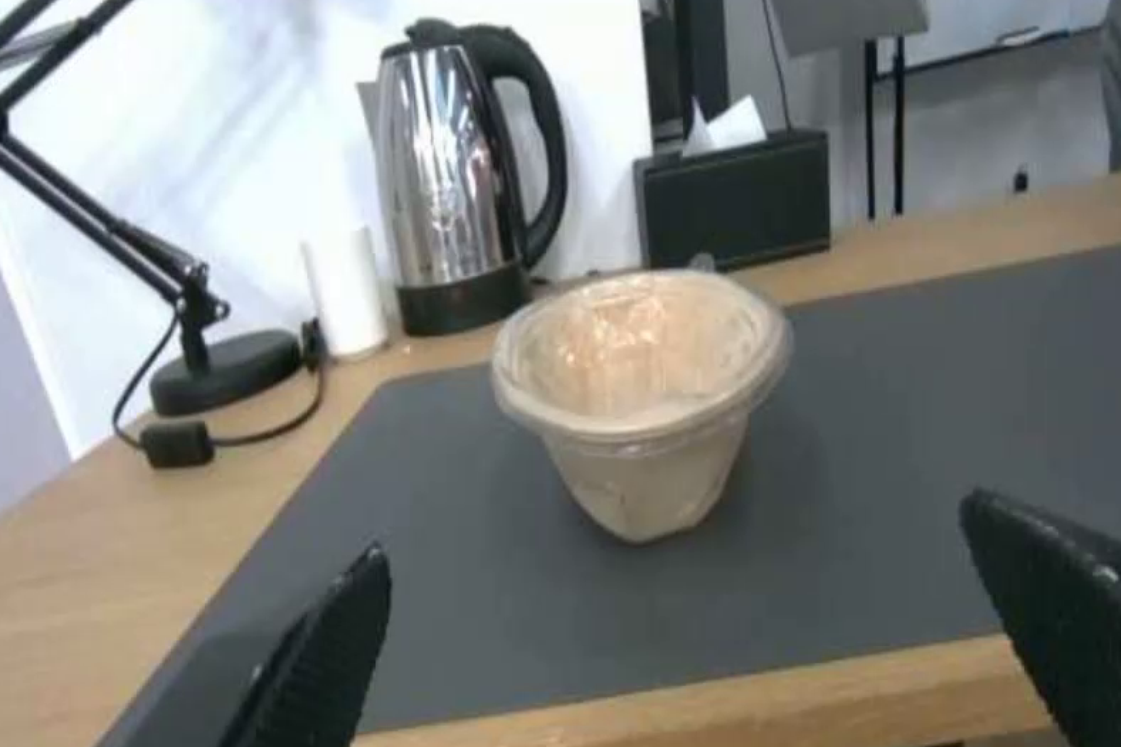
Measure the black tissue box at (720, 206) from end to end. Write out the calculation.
Real size ≈ 20.0 cm
Edge pixels: (640, 222), (828, 186)
Size in pixels = √((828 - 640)² + (222 - 186)²) = 191 px
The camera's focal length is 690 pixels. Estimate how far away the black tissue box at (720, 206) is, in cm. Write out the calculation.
Distance from the camera = focal length × real size / size in pixels = 690 × 20.0 / 191 = 72.3 cm
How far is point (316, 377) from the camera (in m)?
0.65
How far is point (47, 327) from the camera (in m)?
0.86
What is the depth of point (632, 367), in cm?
41.2
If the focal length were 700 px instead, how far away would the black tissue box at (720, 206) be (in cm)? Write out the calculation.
Distance from the camera = focal length × real size / size in pixels = 700 × 20.0 / 191 = 73.3 cm
